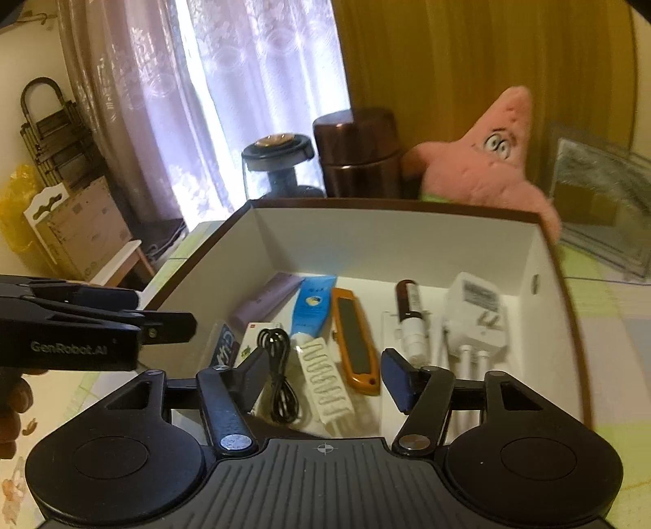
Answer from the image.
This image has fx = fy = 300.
sensor-to-white ribbed strip at [328, 385] distance (cm)	24.3
depth to the spot at pixel [336, 64] (cm)	103.8
Euclidean the white ribbed strip at [328, 385]–the white box at [391, 244] (cm)	17.6
3D distance between the spot at pixel [423, 184] and the spot at pixel [566, 368] (cm)	30.5
depth diff the white box at [391, 244] - the spot at pixel [566, 368] (cm)	18.8
estimated depth of the spot at pixel [226, 268] (cm)	34.4
the spot at pixel [336, 64] → the spot at pixel [493, 284] length (cm)	116.8
